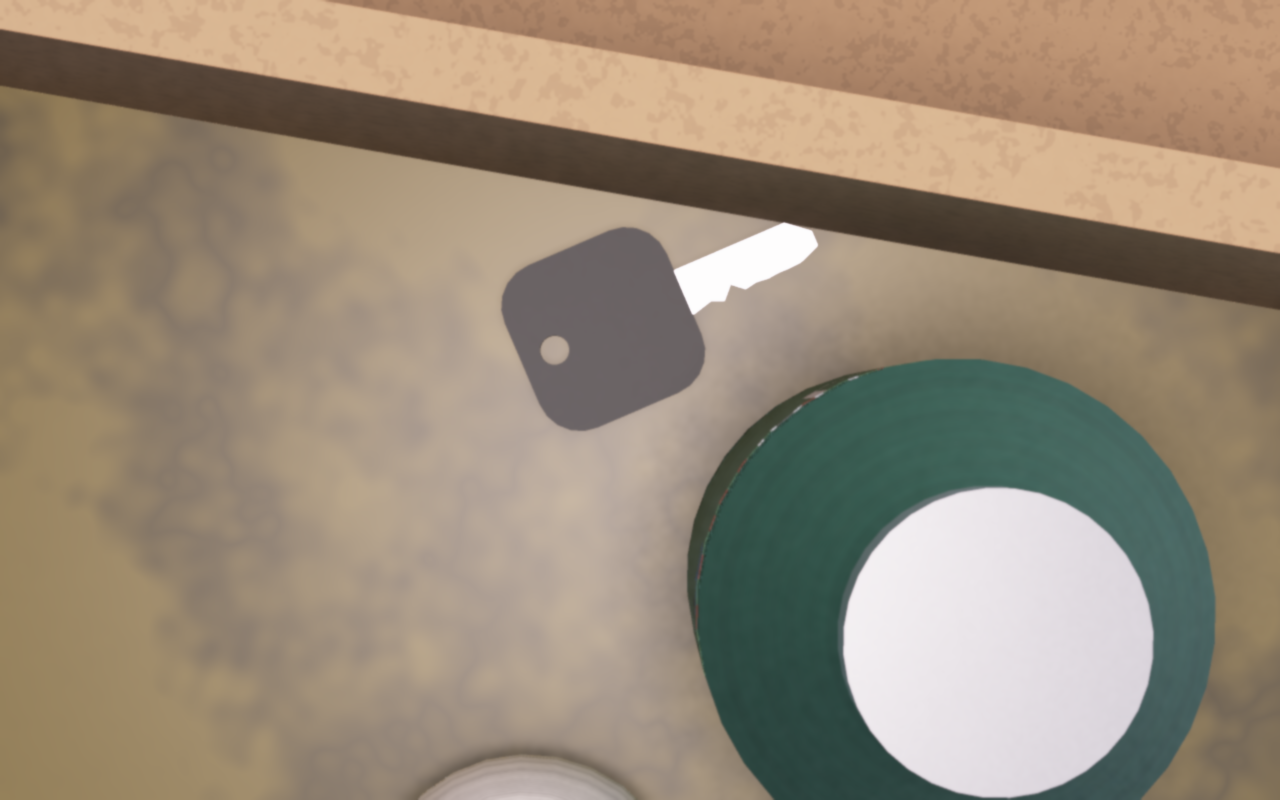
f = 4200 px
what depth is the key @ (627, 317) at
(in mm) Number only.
577
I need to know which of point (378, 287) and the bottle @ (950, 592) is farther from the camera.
point (378, 287)
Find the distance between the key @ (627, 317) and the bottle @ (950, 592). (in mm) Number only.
176
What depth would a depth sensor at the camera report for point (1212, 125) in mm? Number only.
577
